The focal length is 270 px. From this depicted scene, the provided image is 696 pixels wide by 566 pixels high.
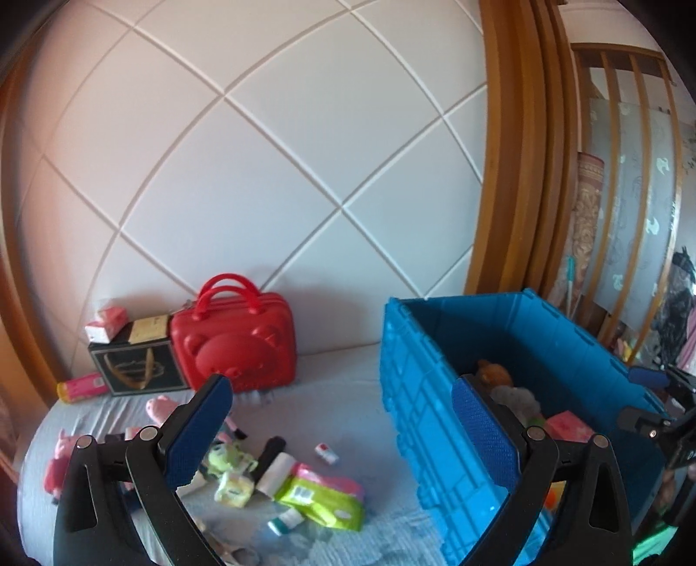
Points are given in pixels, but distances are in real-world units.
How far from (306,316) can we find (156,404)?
0.484m

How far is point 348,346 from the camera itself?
0.878m

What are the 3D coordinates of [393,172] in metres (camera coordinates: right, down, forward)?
(0.134, -0.345, 0.671)

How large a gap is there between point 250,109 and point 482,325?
2.509ft

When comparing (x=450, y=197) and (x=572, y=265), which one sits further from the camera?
(x=572, y=265)

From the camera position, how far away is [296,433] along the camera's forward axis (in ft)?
1.829

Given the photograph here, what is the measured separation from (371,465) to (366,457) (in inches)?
0.92

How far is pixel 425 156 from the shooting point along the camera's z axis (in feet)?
2.210

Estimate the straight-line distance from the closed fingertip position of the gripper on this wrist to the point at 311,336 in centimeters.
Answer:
70.3

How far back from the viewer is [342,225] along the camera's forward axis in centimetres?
69.8

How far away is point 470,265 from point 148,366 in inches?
39.61

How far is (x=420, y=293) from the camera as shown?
88.3cm

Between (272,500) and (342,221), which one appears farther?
(342,221)

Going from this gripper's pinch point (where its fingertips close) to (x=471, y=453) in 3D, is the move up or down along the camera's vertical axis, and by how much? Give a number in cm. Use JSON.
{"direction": "down", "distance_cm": 13.5}

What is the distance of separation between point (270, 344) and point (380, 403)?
0.319 meters

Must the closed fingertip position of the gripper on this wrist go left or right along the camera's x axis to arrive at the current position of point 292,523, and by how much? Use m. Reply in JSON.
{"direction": "left", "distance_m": 0.090}

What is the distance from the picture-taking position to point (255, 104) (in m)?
0.489

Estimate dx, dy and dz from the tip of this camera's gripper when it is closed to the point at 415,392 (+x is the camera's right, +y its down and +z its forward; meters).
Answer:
(0.109, 0.109, 0.253)

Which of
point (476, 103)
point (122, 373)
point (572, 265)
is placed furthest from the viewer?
point (572, 265)

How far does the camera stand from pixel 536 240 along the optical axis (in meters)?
0.776

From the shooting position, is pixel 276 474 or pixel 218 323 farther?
pixel 218 323

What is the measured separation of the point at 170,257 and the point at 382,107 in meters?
0.682

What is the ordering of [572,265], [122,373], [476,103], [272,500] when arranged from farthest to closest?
[572,265] > [476,103] > [122,373] > [272,500]

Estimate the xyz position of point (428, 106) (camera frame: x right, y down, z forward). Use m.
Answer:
(0.243, -0.551, 0.604)

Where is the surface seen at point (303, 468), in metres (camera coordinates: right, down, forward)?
(-0.079, 0.328, 0.437)

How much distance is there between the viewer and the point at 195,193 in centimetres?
54.1

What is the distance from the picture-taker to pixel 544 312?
521 mm
